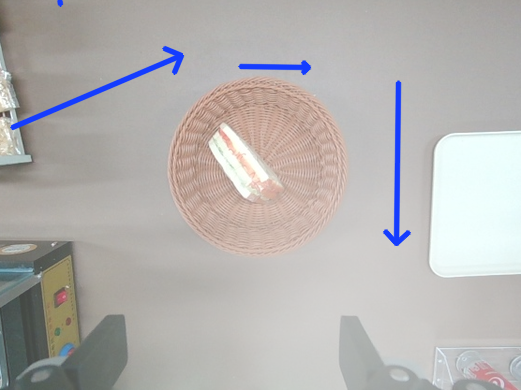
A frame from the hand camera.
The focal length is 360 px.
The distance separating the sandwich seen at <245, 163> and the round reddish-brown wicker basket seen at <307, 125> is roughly 14.3 centimeters.
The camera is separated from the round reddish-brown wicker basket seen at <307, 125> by 61.5 centimeters.
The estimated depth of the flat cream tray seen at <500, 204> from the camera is 65.5 centimeters.
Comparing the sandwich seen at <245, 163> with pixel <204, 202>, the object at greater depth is pixel <204, 202>.
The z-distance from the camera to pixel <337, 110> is 63.5 centimeters.
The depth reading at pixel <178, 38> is 61.9 centimeters.
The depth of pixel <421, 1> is 60.8 centimeters.
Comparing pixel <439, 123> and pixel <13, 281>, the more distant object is pixel <439, 123>.
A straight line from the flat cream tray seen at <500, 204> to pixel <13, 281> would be 81.8 centimeters long.
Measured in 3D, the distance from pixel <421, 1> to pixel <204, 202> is 50.0 centimeters.
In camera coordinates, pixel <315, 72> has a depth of 62.6 centimeters.
